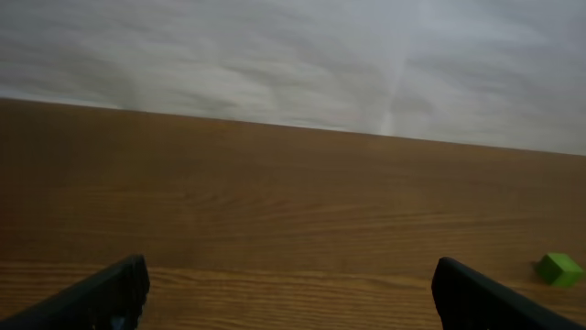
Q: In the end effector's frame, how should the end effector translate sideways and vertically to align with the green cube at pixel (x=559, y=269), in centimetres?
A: Right: 29.9 cm; down: 18.1 cm.
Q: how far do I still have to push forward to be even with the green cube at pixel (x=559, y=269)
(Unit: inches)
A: 7.7 in.
